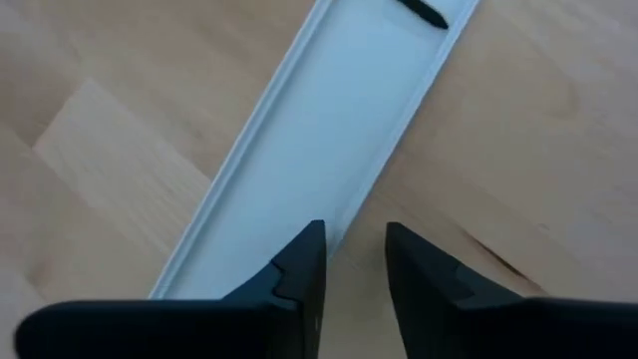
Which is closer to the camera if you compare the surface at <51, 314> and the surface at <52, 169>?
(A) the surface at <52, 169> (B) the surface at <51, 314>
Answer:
(B)
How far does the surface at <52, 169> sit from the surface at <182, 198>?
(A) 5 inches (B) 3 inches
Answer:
(B)
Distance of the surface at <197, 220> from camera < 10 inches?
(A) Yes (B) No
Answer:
(A)
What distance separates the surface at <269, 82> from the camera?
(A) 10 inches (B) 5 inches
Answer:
(B)
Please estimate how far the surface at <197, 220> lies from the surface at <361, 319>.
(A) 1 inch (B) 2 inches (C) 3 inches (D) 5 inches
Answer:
(C)
